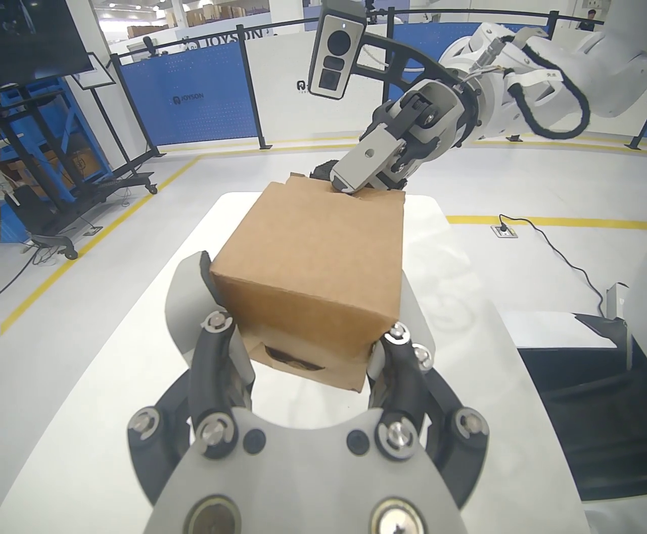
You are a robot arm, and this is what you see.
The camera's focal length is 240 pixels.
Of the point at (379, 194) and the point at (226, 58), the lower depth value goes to the point at (379, 194).
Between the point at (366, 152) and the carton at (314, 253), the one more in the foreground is the carton at (314, 253).
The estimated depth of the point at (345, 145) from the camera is 108.5 inches.
